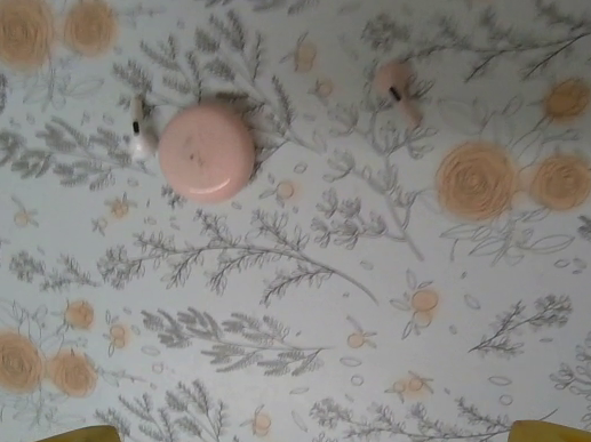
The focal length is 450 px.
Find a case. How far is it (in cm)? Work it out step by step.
Location: (206, 152)
Endpoints: (188, 107), (227, 199)
Apparent size = sqrt((227 - 188)**2 + (199 - 107)**2) = 100 px
Actual size ~ 4.9 cm
Distance = focal length * actual size / apparent size = 450 * 4.9 / 100 = 22.1 cm
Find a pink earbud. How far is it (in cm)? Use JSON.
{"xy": [398, 85], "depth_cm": 22.1}
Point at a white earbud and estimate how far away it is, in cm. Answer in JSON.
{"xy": [143, 128], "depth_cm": 23.4}
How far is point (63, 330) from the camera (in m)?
0.269
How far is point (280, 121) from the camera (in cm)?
23.3
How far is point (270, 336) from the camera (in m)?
0.251
